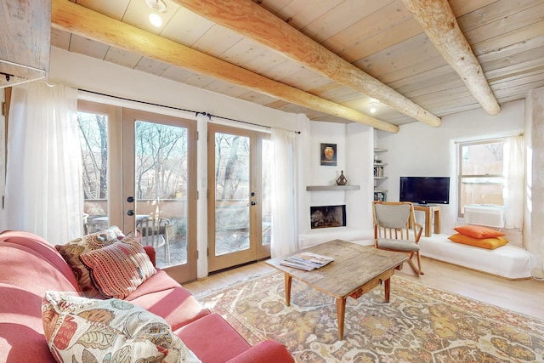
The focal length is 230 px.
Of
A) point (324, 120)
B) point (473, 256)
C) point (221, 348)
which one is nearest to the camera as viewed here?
point (221, 348)

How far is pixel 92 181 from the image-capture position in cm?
225

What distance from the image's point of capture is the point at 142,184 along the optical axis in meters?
2.53

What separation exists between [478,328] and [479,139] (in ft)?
10.2

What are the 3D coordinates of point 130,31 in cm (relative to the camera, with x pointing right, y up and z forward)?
(-104, 111, 170)

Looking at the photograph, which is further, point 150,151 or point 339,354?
point 150,151

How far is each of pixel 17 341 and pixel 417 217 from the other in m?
5.07

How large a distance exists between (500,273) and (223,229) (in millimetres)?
3638

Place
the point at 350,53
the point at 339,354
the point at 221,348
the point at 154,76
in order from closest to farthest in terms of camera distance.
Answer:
the point at 221,348, the point at 339,354, the point at 350,53, the point at 154,76

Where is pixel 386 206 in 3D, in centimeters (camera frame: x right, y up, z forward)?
(173, -37, 350)

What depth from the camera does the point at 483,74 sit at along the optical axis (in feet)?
7.70

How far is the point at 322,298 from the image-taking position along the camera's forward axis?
2357 mm

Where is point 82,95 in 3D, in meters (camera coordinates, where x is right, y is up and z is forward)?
(-1.75, 0.79, 2.13)

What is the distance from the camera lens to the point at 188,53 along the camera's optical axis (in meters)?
1.96

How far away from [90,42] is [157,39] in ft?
2.13

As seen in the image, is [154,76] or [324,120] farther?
[324,120]

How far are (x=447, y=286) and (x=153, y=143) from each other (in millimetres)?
3759

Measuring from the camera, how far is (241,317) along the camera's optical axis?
81.6 inches

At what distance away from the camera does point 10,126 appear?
1.80m

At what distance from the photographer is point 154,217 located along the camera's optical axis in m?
2.62

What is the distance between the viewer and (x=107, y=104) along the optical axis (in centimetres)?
228

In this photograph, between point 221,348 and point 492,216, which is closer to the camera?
point 221,348

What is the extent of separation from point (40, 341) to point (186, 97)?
2611 mm
